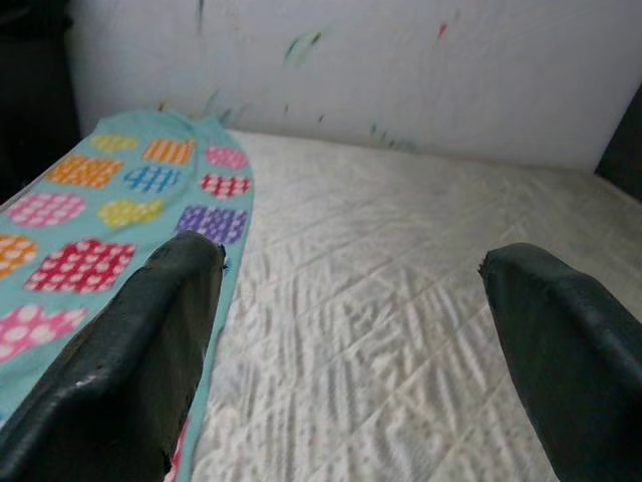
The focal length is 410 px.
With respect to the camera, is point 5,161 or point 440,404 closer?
point 440,404

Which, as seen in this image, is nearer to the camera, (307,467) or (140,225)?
(307,467)

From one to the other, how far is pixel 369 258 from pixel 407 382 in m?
0.28

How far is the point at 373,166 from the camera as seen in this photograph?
117.8 centimetres

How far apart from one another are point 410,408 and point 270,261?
0.34 m

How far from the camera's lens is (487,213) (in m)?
1.02

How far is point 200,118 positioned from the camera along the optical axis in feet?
4.04

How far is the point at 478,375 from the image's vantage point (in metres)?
0.57

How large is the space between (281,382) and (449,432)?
21.1 centimetres

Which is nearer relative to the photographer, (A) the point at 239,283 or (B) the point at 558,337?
(B) the point at 558,337

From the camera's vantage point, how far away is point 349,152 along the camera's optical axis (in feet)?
4.08

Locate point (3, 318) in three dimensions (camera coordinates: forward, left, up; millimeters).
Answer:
(533, 419, -108)

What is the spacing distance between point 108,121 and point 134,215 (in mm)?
477

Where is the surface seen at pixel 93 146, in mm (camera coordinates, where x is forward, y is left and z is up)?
(971, 549, 217)

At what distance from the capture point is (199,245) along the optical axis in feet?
0.27

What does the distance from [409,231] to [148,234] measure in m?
0.52

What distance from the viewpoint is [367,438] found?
1.520 ft

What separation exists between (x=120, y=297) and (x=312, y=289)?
0.61 metres

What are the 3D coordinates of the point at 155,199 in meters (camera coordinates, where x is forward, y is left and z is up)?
(0.827, 0.339, 0.076)

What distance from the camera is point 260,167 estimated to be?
1049 mm

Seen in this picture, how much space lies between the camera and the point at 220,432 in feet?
1.46

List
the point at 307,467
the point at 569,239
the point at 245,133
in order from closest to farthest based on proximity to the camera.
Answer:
1. the point at 307,467
2. the point at 569,239
3. the point at 245,133

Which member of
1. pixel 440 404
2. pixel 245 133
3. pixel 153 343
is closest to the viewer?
pixel 153 343
